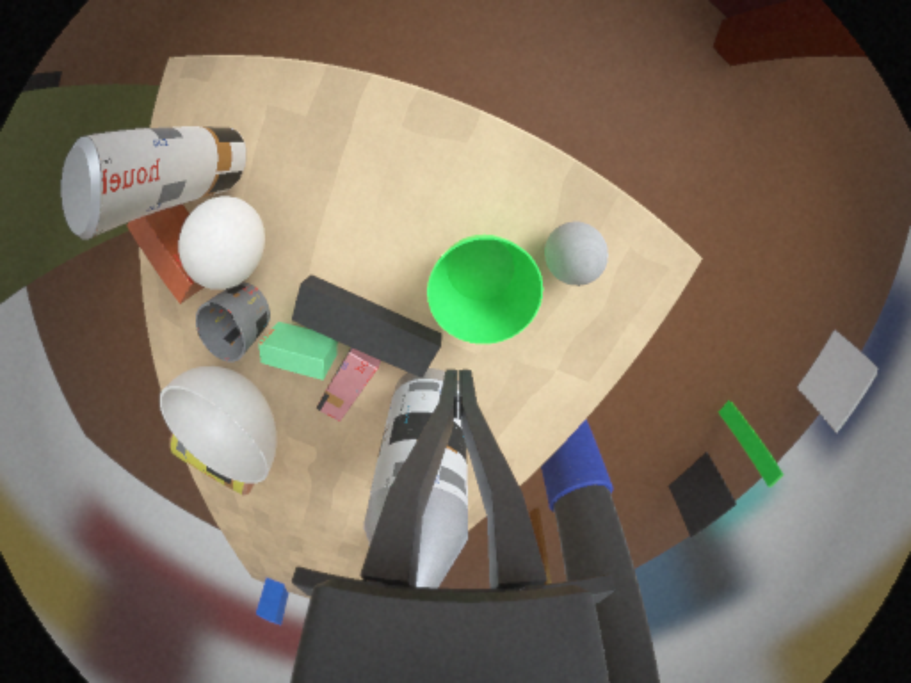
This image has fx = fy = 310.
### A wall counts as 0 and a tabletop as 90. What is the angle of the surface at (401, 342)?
89 degrees.

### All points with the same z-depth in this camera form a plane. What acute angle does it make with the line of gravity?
59 degrees.

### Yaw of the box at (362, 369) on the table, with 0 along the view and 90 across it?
36 degrees.

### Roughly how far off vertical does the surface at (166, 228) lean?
1 degree.

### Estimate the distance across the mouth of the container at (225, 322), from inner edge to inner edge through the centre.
5 cm.

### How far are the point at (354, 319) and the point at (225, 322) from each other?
13 cm.

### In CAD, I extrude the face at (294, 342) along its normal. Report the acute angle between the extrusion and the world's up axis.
89 degrees.

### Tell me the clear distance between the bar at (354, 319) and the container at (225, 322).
3 cm.

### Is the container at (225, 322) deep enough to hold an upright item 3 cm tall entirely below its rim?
Yes.

